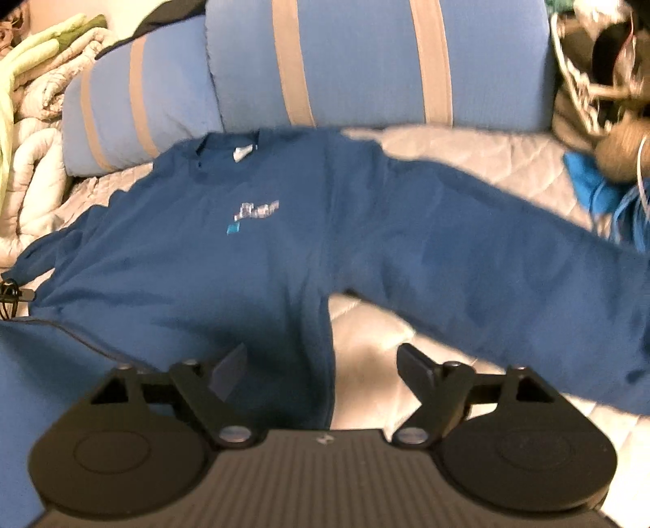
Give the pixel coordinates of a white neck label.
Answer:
x=243, y=154
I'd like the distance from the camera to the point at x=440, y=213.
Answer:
~0.260 m.
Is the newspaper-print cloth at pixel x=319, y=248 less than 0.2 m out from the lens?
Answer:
Not in this picture.
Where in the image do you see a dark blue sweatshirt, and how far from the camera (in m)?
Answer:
x=243, y=264, 0.279 m
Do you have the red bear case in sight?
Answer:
No.
